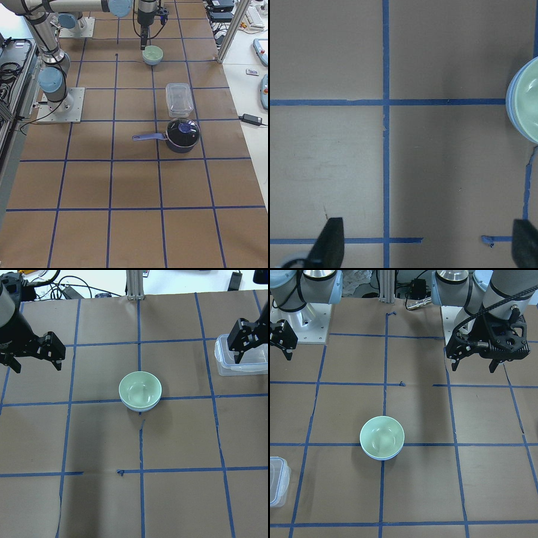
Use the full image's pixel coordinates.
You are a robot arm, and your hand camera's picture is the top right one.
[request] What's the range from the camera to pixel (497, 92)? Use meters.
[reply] 0.455
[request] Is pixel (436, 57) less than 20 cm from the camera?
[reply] No
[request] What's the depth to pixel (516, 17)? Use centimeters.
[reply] 43.5
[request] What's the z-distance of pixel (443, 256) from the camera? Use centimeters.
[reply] 49.6
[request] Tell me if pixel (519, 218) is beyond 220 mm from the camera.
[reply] Yes
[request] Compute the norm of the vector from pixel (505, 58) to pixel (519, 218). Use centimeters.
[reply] 27.3
